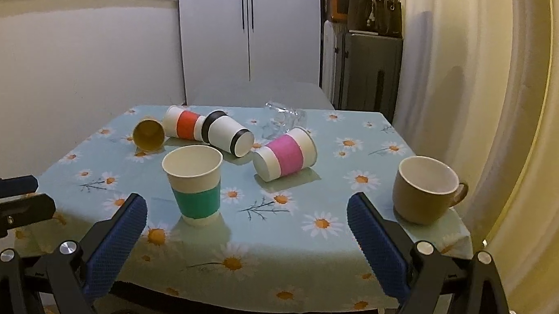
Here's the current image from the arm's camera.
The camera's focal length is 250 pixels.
Operator: To slide the pink-sleeved cup @ (292,152) horizontally in the image until it touches the brown mug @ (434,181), which way does the pink-sleeved cup @ (292,152) move, left or right?
Robot: right
Operator: If I put my fingers on the right side of the brown mug, from the camera's view, are they between the brown mug and the teal-sleeved paper cup @ (201,198)?
Robot: no
Operator: If someone named the wrong side of the pink-sleeved cup @ (292,152) for the teal-sleeved paper cup @ (201,198) from the camera's view, which side would the error say: right or left?
Robot: right
